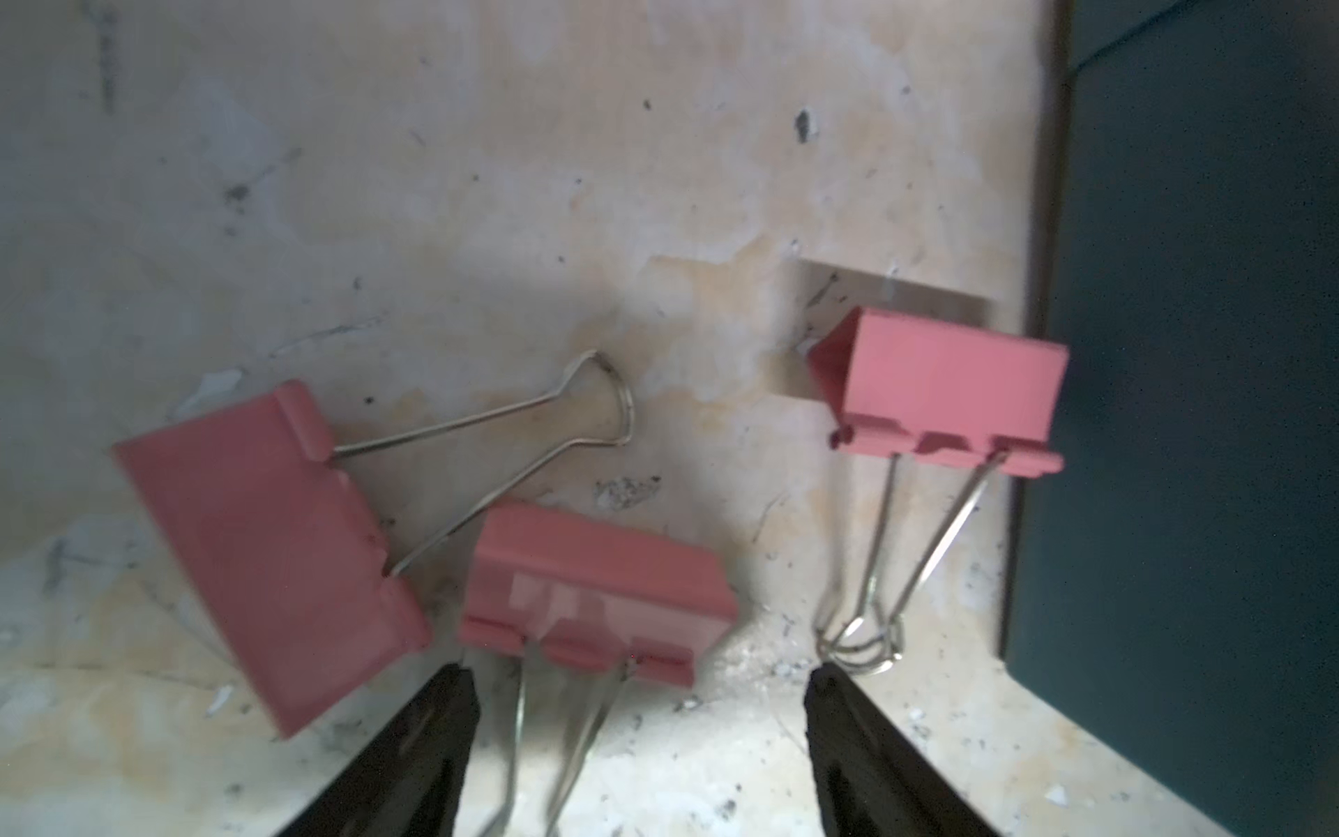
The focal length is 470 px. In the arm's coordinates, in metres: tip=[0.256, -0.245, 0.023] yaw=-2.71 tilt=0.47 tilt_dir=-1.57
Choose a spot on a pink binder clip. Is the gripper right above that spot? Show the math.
Pink binder clip: pixel (267, 521)
Where the gripper would land: (646, 675)
Offset right in the picture: about -0.065 m
Offset up in the picture: about 0.035 m
Picture right, in the arm's axes = (cos(yaw), sin(yaw)) = (cos(-2.71), sin(-2.71)) = (-0.908, -0.418)
Picture up, in the arm's axes = (-sin(yaw), cos(yaw)) = (0.418, -0.908)
Move = offset right * picture right + offset up * picture up = -0.065 * (-0.908, -0.418) + 0.035 * (0.418, -0.908) = (0.074, -0.005) m
New position = tip + move = (0.256, -0.245) + (0.074, -0.005) = (0.330, -0.250) m
Distance to move = sqrt(0.074^2 + (-0.005)^2) = 0.074 m
Lined up (within 0.02 m)? 0.074 >= 0.02, so no
